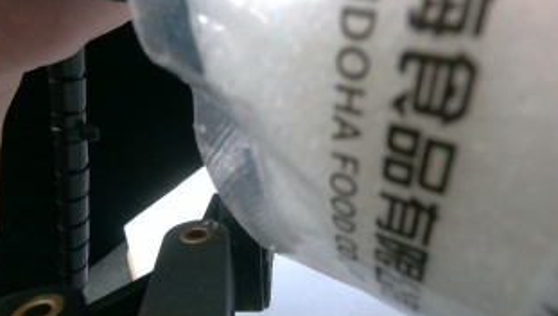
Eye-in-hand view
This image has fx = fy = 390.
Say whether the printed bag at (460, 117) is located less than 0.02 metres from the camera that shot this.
no

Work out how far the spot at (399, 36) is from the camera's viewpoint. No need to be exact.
Its depth is about 0.05 metres.

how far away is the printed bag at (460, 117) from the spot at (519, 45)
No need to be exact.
About 0.01 metres, straight-line.

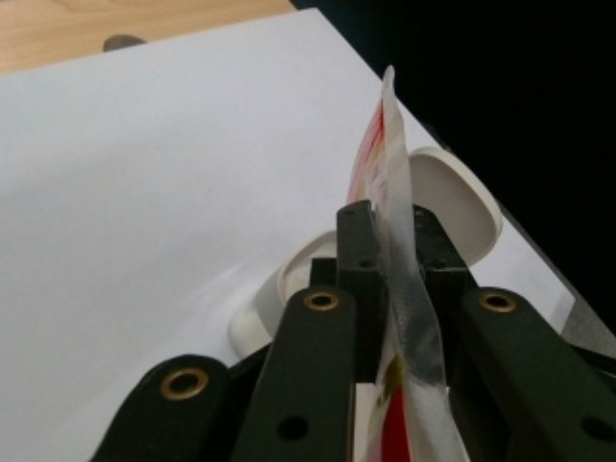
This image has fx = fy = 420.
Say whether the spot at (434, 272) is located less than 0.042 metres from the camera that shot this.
no

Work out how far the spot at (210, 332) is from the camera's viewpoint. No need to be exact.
Its depth is about 0.30 metres.

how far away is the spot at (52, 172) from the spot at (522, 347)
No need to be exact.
About 0.33 metres, straight-line.

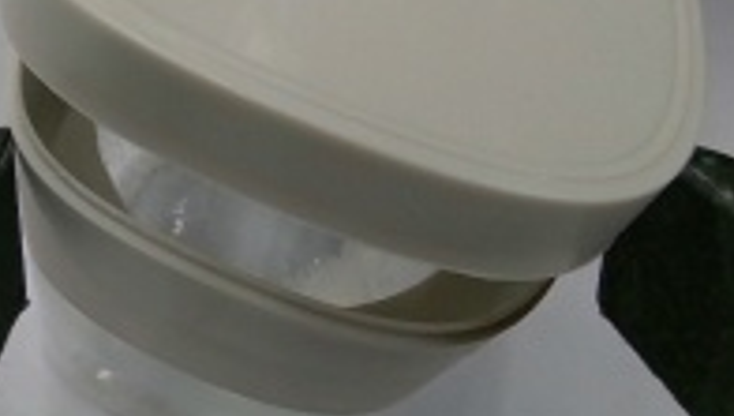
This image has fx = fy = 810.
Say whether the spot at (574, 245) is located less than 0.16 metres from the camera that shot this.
yes

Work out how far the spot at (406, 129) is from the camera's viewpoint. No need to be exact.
Its depth is about 0.07 metres.

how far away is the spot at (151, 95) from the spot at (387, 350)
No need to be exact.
About 0.05 metres, straight-line.

